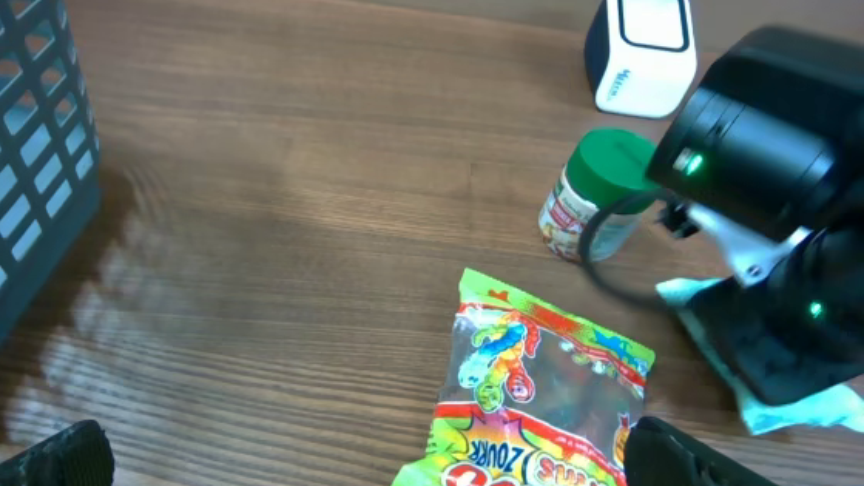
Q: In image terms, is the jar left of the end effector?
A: No.
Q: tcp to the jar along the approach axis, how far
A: About 258mm.
